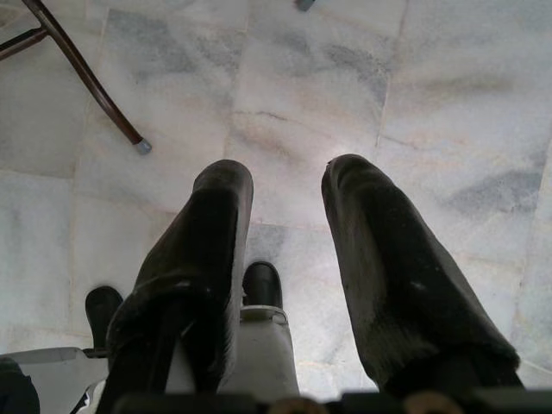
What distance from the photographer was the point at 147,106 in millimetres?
664

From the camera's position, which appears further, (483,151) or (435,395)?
(483,151)

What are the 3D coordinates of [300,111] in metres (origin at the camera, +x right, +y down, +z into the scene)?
(0.042, -0.171, 0.664)

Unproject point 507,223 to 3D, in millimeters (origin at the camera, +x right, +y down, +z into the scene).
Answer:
(437, 43, 666)

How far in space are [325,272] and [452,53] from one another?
485mm

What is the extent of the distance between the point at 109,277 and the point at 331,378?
46.4cm

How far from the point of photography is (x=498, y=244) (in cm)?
66.7

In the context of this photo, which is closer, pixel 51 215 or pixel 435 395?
pixel 435 395

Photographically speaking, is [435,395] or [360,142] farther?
[360,142]

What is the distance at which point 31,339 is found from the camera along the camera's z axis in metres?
0.662

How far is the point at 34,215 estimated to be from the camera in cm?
66.2

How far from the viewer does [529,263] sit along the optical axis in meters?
0.666

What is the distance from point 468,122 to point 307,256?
1.310 ft

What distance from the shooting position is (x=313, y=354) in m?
0.664

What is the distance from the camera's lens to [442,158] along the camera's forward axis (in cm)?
66.5

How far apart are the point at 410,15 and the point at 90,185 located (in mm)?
695

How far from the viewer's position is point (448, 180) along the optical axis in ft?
2.184

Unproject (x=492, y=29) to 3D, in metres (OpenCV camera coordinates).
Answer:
(0.412, -0.331, 0.673)

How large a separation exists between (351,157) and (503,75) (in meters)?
0.740

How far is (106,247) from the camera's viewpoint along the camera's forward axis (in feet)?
2.167

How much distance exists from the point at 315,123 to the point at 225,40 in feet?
0.771
